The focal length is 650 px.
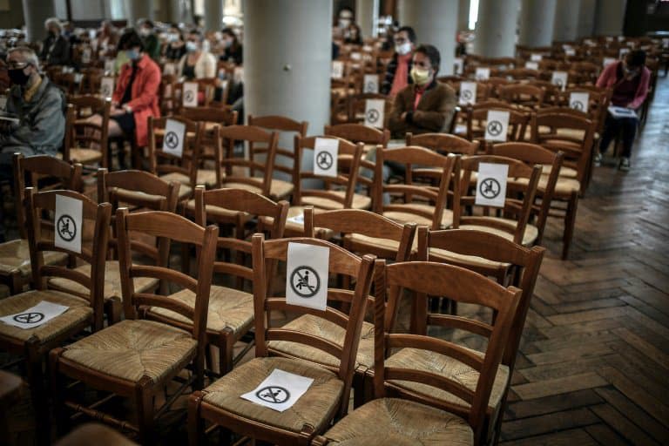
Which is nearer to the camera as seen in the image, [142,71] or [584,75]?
[142,71]

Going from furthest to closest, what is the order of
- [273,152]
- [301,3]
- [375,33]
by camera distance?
[375,33] → [301,3] → [273,152]

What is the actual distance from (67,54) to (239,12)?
19431mm

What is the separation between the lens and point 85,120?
575 centimetres

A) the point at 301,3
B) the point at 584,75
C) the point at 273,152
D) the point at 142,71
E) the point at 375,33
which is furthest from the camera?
the point at 375,33

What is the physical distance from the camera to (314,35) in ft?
17.1

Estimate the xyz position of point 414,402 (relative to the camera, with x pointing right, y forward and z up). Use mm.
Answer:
(271, 2209, -612)

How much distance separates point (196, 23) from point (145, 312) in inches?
1107

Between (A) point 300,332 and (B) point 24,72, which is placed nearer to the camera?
(A) point 300,332

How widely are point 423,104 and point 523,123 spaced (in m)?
0.89

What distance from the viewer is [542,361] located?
325cm

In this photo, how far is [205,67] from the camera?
8.28m

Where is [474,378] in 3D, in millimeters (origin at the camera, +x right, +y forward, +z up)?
(505, 2344, -562)

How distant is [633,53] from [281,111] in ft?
13.6

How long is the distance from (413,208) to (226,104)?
12.4 feet

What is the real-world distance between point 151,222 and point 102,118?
3.27 m

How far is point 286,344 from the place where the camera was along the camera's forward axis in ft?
8.29

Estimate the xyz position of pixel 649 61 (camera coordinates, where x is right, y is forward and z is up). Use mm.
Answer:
(5019, 10344, 2576)

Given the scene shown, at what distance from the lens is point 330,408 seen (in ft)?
7.02

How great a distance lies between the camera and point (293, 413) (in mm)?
2094

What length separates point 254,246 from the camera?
2.29 metres

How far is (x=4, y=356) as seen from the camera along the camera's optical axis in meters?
3.20

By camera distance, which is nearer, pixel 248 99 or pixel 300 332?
pixel 300 332
